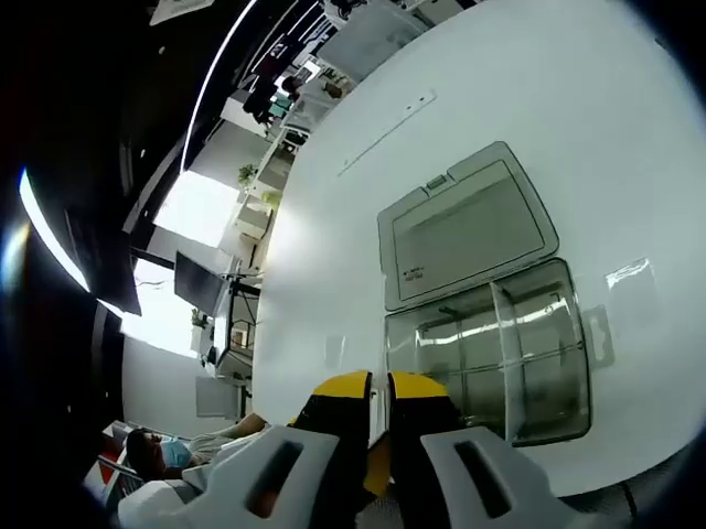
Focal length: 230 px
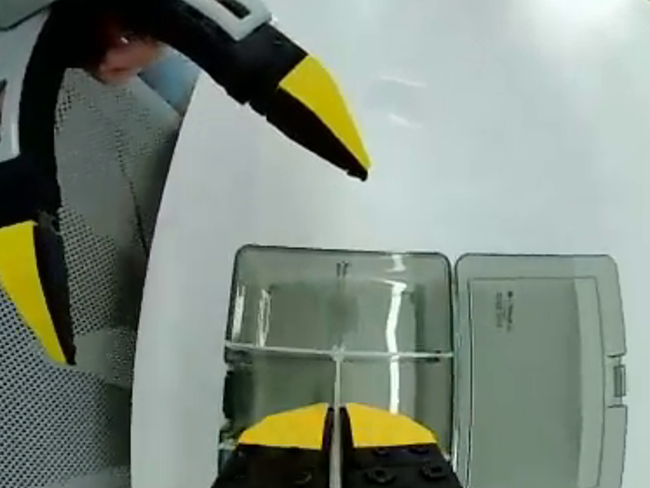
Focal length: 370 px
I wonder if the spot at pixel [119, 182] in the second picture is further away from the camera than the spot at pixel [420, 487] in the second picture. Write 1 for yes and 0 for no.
1
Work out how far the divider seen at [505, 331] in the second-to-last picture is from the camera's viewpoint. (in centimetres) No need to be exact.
Close to 13 centimetres.
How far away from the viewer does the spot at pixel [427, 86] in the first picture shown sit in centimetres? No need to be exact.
Close to 37 centimetres.
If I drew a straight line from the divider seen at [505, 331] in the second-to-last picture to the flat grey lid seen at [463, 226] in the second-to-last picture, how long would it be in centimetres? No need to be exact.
10 centimetres or so.
